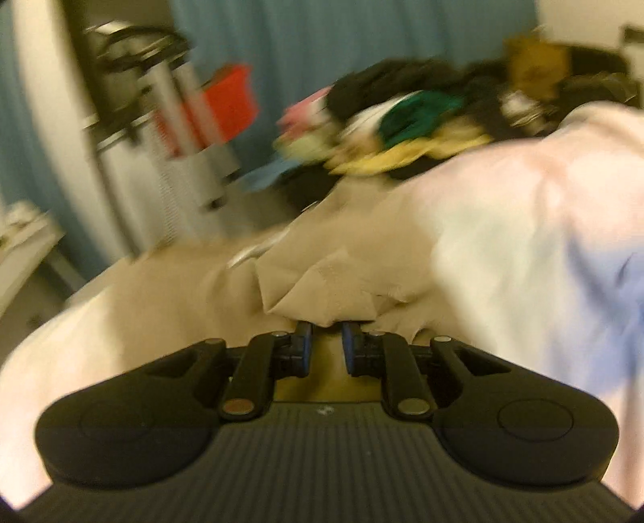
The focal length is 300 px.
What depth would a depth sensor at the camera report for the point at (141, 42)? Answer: 50.9 cm.
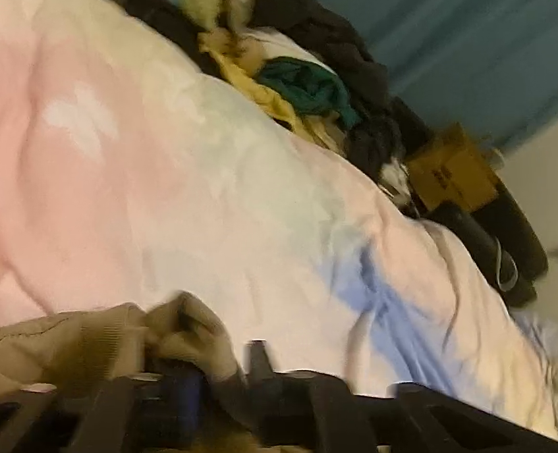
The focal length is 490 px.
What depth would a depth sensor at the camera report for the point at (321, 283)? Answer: 44.5 cm.
